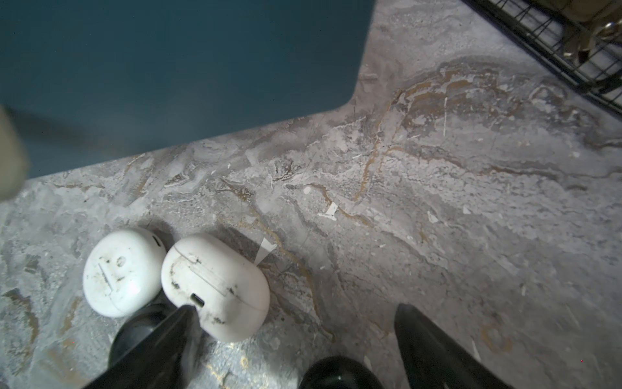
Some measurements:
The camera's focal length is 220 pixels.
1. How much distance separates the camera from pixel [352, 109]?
It's about 6.0 inches away.
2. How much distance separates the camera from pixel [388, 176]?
It's about 5.5 inches away.
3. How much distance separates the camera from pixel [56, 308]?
It's about 5.9 inches away.
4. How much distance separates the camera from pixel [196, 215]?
It's about 6.0 inches away.
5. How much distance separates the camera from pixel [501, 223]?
It's about 4.9 inches away.
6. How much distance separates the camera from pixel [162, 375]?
It's about 3.0 inches away.
